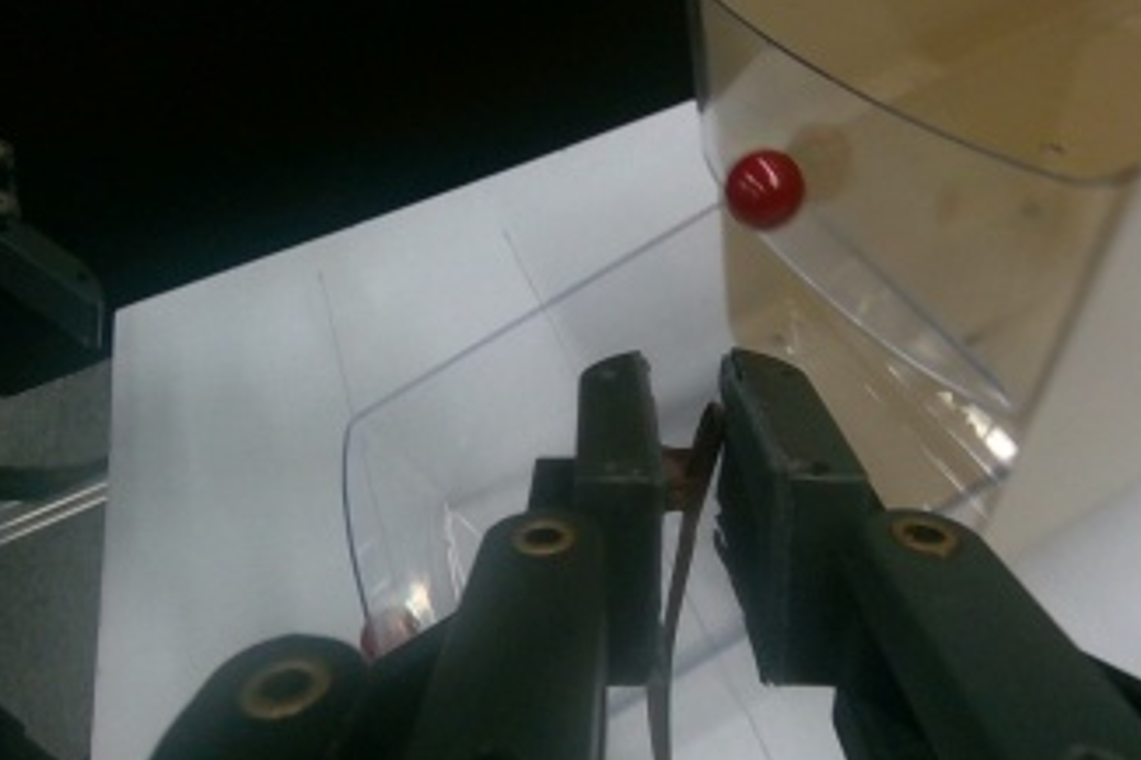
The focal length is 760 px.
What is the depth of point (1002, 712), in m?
0.050
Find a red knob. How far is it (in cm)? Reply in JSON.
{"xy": [764, 183], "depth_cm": 15.9}
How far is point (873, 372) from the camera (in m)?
0.270
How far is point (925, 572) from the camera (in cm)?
6.5
